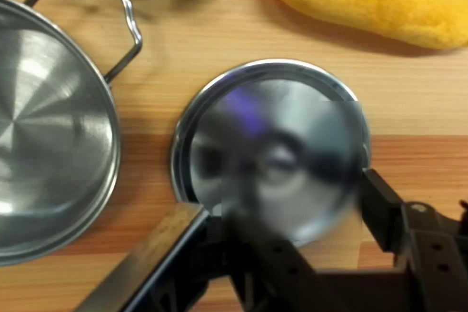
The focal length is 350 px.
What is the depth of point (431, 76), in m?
0.172
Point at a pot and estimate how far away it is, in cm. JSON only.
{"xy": [21, 125], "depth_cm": 14.5}
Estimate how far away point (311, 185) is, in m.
0.170
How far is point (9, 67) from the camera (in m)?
0.138
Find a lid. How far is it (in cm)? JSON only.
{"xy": [277, 120], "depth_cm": 16.2}
